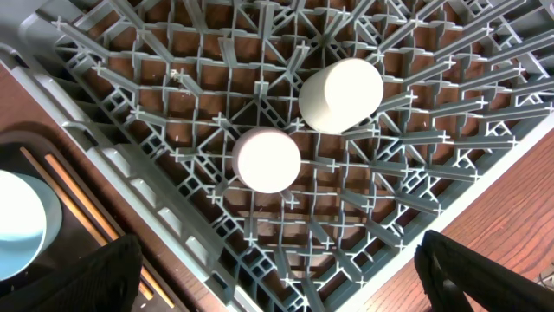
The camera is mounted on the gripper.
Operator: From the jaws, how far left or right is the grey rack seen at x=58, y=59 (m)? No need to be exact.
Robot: 0.25 m to the left
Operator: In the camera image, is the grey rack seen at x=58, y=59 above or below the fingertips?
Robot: above
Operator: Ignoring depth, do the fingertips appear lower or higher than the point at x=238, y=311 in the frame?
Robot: higher
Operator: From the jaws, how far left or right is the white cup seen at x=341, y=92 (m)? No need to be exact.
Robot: 0.06 m to the right
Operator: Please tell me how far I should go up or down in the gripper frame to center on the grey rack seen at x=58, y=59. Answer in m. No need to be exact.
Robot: 0.04 m up
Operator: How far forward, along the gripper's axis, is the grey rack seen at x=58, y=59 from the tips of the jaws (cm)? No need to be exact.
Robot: 27 cm
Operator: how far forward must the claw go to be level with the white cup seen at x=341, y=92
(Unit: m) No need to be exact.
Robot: 0.19 m
